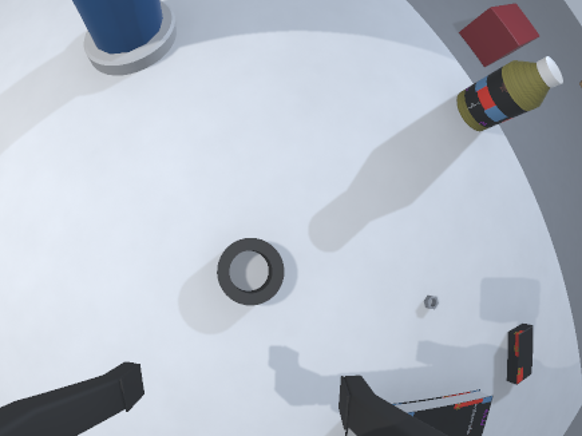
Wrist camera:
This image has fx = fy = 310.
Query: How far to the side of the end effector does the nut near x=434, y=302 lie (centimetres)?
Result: 16.2 cm to the right
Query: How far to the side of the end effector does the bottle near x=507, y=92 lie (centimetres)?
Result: 23.8 cm to the right
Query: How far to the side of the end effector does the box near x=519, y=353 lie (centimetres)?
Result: 30.4 cm to the right
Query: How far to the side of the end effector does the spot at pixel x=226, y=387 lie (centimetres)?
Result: 3.3 cm to the left
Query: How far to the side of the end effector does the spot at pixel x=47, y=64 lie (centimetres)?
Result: 22.2 cm to the left
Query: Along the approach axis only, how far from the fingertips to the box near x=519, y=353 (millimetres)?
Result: Approx. 178 mm
